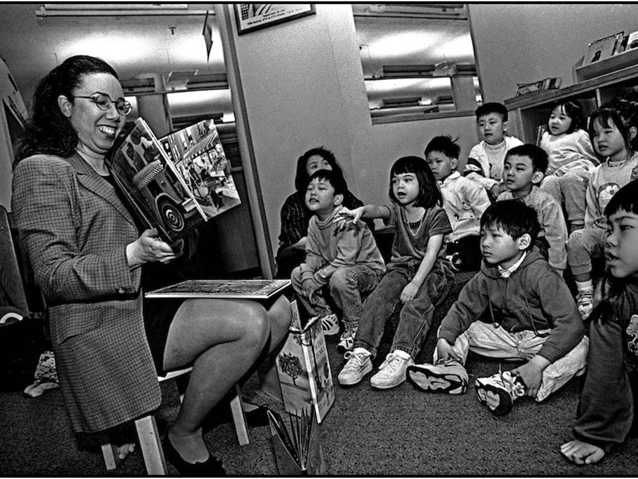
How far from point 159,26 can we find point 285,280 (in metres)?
4.35

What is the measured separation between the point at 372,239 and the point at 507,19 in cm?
215

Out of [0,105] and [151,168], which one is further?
[0,105]

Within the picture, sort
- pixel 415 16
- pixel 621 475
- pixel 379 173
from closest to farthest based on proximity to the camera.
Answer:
pixel 621 475, pixel 379 173, pixel 415 16

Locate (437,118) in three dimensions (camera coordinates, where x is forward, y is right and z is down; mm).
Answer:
(3238, 715, -730)

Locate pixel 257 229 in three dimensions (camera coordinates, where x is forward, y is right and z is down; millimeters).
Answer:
(3267, -369, -59)

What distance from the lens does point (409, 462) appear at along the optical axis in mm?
1188

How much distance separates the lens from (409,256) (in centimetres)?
200

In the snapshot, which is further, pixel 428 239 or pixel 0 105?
pixel 0 105

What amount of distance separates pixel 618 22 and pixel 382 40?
134 inches

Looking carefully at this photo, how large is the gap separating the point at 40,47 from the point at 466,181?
167 inches

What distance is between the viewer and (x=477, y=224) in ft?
7.91

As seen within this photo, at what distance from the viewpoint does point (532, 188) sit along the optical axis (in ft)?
7.18

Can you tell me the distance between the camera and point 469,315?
1.68m

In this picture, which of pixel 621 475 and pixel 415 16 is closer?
pixel 621 475

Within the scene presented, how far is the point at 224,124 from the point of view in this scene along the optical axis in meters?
5.33

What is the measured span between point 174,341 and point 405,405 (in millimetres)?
677

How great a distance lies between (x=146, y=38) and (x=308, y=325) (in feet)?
15.0

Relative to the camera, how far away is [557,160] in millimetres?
2513

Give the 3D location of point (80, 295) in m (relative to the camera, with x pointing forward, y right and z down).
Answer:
(1.06, -0.46, 0.11)

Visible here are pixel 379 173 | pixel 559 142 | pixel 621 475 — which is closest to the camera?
pixel 621 475

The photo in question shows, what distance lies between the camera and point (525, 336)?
1597mm

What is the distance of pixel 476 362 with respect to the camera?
170 centimetres
